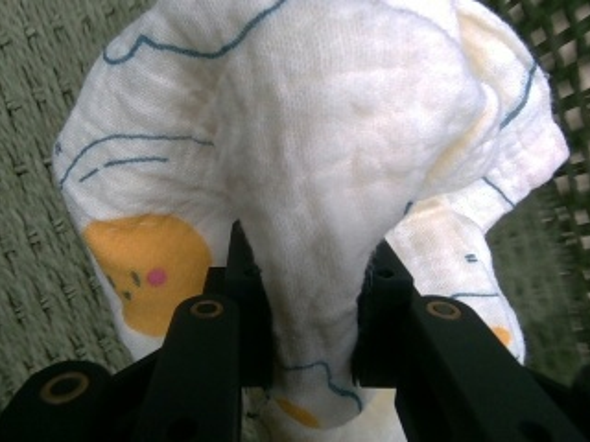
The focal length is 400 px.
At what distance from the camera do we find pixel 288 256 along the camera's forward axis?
7.5 cm

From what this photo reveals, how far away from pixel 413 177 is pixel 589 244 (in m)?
0.15

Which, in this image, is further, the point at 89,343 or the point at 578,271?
the point at 578,271

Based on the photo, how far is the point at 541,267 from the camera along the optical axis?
198 mm

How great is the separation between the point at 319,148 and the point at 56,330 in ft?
0.47

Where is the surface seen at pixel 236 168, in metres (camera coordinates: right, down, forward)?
(-0.011, -0.010, 0.077)

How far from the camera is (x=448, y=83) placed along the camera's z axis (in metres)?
0.08

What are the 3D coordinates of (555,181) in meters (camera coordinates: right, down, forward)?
(0.116, -0.018, 0.187)

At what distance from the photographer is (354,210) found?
0.242 feet

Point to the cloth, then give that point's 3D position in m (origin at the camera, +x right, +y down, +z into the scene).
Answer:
[308, 164], at (0.002, -0.010, 0.072)

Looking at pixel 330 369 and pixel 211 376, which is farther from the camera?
pixel 330 369

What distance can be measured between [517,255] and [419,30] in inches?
6.09

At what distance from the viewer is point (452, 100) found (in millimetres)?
80

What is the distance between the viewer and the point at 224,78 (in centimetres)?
7.6

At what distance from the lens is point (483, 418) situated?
0.05 m

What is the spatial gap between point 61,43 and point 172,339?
5.72 inches

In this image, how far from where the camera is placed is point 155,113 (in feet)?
0.27

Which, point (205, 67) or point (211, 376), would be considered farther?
point (205, 67)
